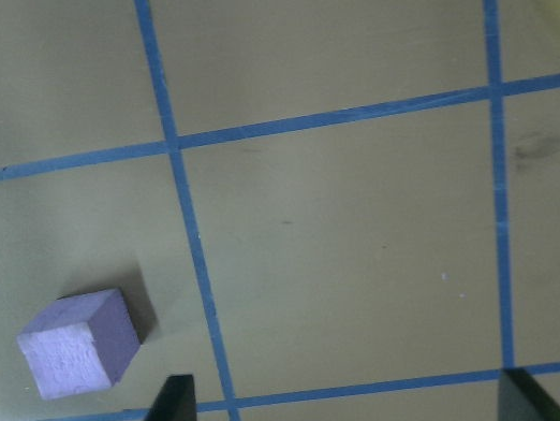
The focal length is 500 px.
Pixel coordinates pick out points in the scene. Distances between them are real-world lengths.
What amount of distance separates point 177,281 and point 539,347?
0.309 m

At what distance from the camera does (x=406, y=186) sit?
37.9 cm

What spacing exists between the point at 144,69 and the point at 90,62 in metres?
0.041

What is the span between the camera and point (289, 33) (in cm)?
35.4

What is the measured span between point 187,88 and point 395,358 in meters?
0.280

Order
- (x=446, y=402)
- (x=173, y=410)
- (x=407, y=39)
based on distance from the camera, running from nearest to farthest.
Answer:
(x=173, y=410), (x=407, y=39), (x=446, y=402)

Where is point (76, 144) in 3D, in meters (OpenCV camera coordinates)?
(-0.159, -0.052, 0.396)

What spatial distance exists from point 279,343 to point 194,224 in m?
0.126

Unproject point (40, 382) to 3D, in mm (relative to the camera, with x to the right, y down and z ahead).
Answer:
(-183, 132, 393)

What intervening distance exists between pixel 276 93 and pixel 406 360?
0.817ft

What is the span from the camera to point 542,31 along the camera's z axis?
13.18 inches

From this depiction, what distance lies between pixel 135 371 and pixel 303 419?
0.156 metres

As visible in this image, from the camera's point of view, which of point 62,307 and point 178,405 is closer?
point 178,405

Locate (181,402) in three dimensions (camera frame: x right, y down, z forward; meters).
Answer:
(-0.026, 0.050, 0.133)

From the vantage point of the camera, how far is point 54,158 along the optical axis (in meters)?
0.402

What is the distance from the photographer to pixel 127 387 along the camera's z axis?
462 millimetres

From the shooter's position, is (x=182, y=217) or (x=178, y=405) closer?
(x=178, y=405)

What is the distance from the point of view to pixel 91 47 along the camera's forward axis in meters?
0.372

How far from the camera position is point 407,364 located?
426 millimetres

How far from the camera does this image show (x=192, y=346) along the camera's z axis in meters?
0.442

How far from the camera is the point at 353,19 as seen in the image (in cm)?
34.6

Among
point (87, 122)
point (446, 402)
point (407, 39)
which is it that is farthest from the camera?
point (446, 402)
